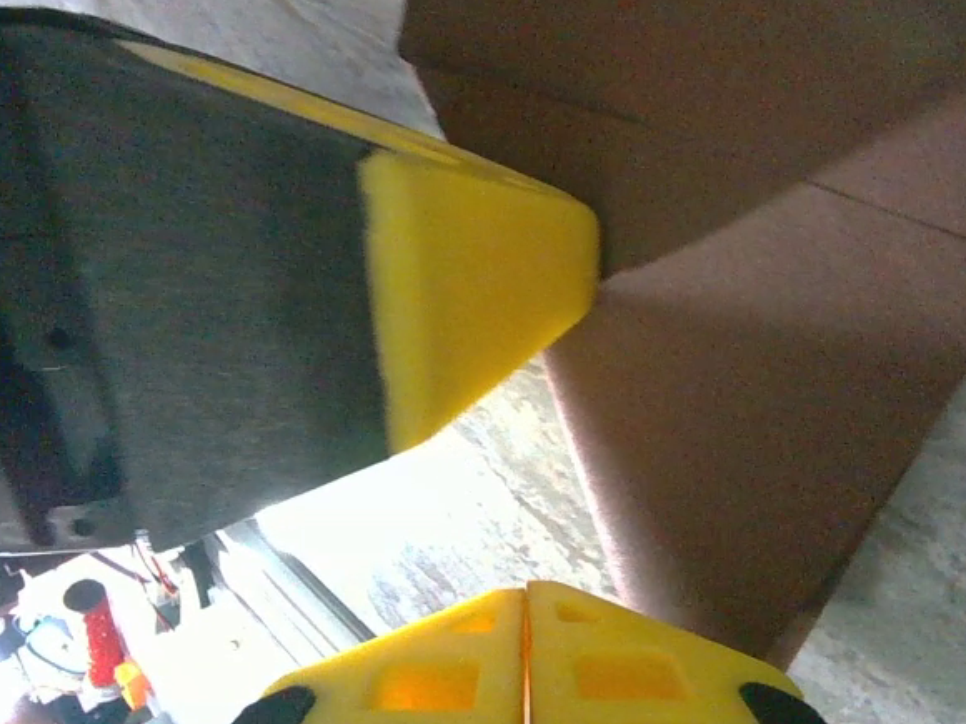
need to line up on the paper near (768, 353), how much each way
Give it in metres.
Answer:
right 0.031 metres and up 0.038 metres
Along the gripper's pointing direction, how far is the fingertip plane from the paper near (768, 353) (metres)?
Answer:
about 0.007 metres
